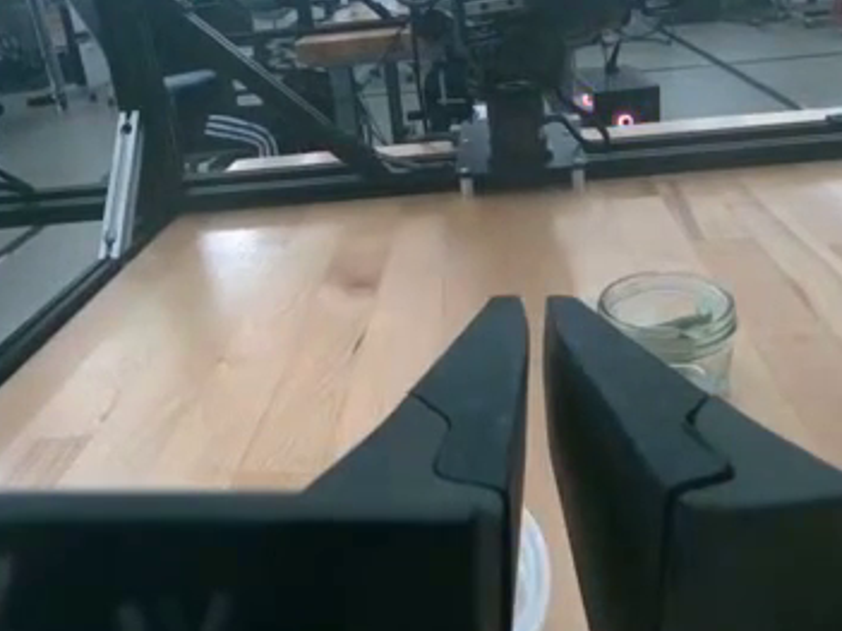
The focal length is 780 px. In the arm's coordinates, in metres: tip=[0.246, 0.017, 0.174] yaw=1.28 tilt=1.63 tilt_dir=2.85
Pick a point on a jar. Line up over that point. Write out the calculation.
Jar: at (668, 308)
Spot straight below the gripper: below the picture
Gap right in the picture ≈ 0.086 m
Gap up in the picture ≈ 0.293 m
Picture right, in the arm's axes = (cos(yaw), sin(yaw)) = (cos(1.28), sin(1.28)) = (0.287, 0.958)
Picture up, in the arm's axes = (-sin(yaw), cos(yaw)) = (-0.958, 0.287)
Move = gap right · picture right + gap up · picture up = 0.086 · (0.287, 0.958) + 0.293 · (-0.958, 0.287) = (-0.256, 0.166) m
Target = tip + move = (0.246, 0.017) + (-0.256, 0.166) = (-0.010, 0.183) m
Length of the move = √((-0.256)² + 0.166²) = 0.305 m
Already lined up (within 0.02 m)? 0.305 ≥ 0.02, so no
